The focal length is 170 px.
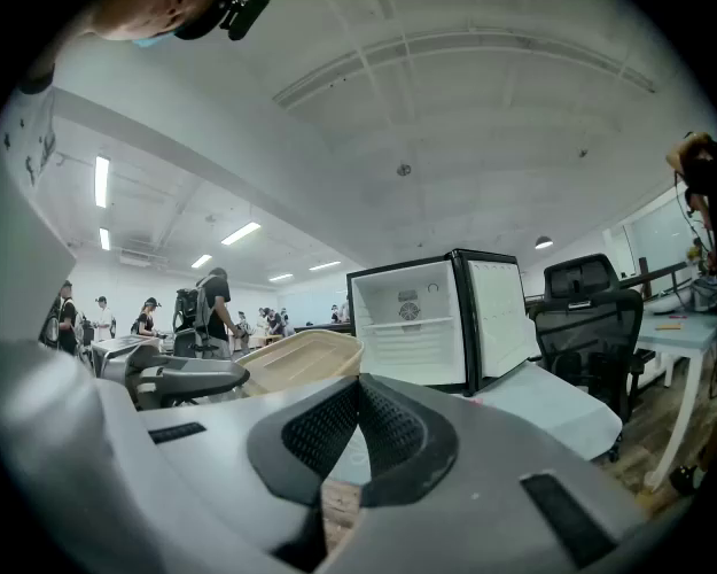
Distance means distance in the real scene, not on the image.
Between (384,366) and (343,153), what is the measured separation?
2589 millimetres

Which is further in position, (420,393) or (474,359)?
(474,359)

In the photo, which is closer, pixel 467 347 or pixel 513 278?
pixel 467 347

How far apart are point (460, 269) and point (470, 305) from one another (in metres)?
0.117

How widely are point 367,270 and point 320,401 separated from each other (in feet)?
1.949

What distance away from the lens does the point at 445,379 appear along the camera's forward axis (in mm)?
509

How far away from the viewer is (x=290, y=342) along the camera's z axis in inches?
8.19

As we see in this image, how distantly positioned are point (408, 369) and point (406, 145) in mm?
2714

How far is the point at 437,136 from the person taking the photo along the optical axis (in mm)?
1814

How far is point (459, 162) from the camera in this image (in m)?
2.177

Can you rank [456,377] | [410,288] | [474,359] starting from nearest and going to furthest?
1. [474,359]
2. [456,377]
3. [410,288]

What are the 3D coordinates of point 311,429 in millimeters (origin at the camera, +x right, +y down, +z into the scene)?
(-22, 65, 65)

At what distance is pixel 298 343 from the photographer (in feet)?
0.688

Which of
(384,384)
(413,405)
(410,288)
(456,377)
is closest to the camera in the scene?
(413,405)

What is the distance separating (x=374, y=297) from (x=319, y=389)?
755mm

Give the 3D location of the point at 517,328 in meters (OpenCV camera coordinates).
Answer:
(0.579, 0.153, 0.489)

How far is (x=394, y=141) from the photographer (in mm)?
1944

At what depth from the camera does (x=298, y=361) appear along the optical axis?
19.0 centimetres

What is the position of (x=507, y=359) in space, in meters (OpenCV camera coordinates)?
(0.475, 0.233, 0.427)

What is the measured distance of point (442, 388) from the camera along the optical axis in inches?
19.49

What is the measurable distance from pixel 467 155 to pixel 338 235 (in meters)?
2.390

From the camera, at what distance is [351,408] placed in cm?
9.4

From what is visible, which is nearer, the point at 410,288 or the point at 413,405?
the point at 413,405
